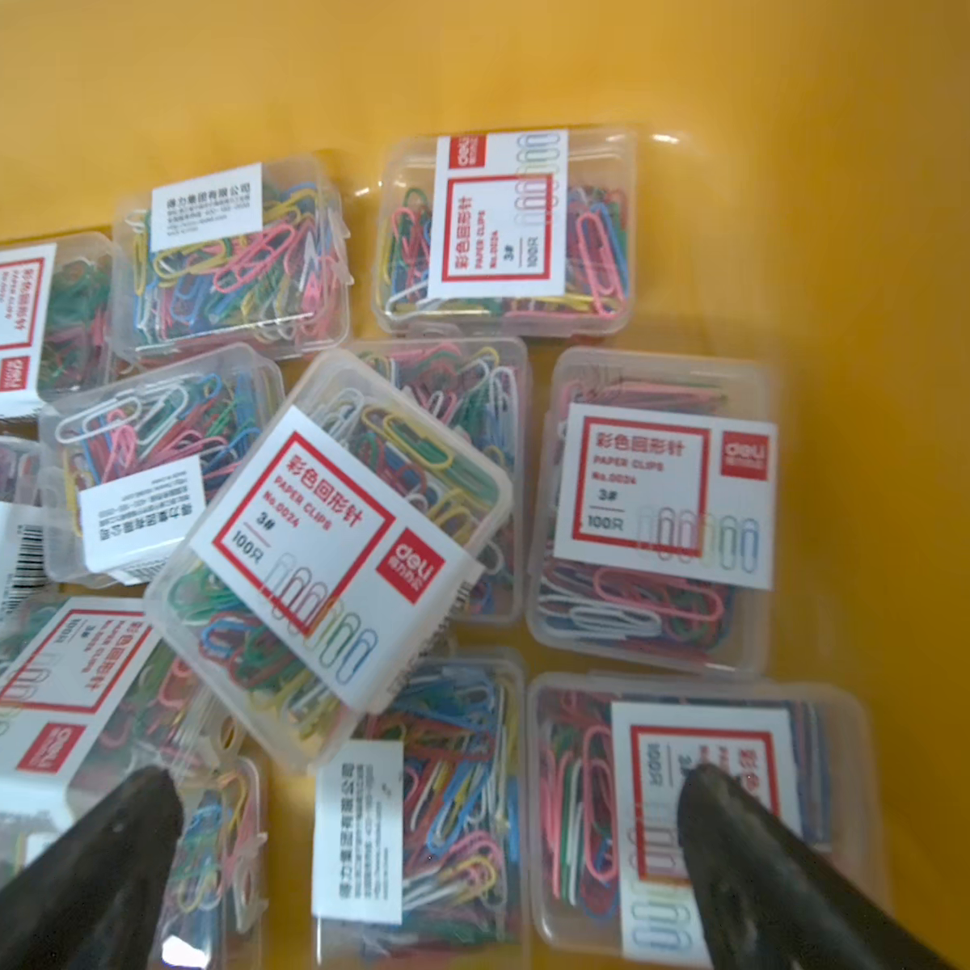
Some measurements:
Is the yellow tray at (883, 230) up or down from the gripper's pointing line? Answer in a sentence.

In the gripper frame, the vertical direction toward the yellow tray at (883, 230) is up.

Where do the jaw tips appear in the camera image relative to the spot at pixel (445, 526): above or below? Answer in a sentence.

The jaw tips appear below the spot at pixel (445, 526) in the camera image.

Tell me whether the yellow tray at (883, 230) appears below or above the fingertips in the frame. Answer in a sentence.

In the frame, the yellow tray at (883, 230) is above the fingertips.

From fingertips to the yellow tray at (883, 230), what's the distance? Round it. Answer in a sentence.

The yellow tray at (883, 230) sits 14cm from the gripper's fingertips.

